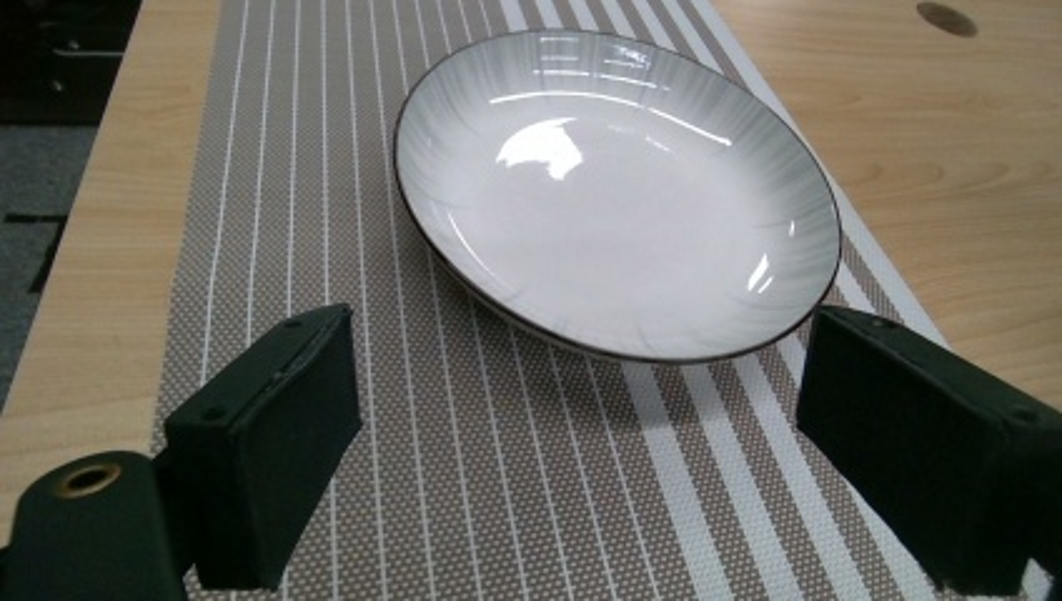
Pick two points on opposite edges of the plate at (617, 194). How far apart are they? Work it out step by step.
Real size ≈ 17.4 cm
Opposite edges: (400, 124), (834, 269)
Apparent size = √((834 - 400)² + (269 - 124)²) = 458 px
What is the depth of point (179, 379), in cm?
17.0
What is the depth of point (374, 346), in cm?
18.7
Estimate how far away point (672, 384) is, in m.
0.199
